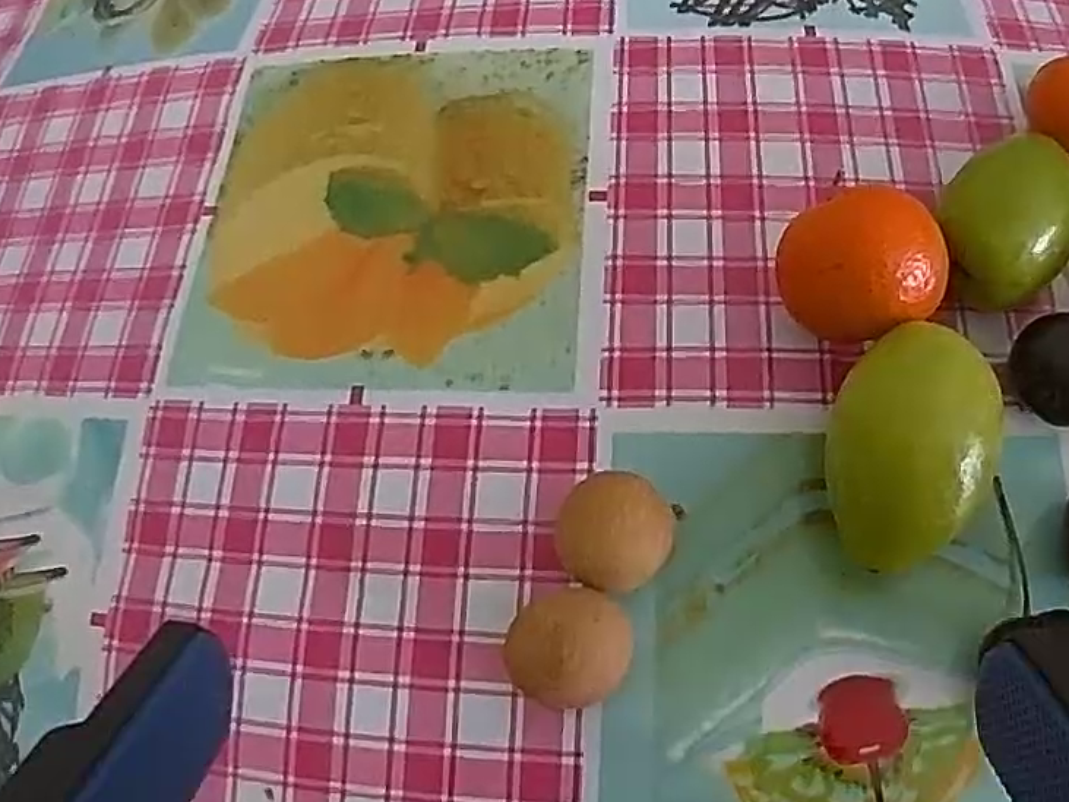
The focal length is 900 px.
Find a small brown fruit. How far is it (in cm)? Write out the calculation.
Position in the image: (568, 640)
Edges: (513, 619), (625, 676)
Span in pixels = sqrt((625 - 513)^2 + (676 - 619)^2) = 126 px
Physical span ≈ 2.5 cm
Distance from the camera = focal length * physical span / span in pixels = 900 * 2.5 / 126 = 17.9 cm
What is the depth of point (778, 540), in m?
0.198
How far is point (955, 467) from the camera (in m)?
0.172
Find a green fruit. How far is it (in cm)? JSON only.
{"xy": [917, 416], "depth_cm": 17.4}
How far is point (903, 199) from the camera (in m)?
0.194
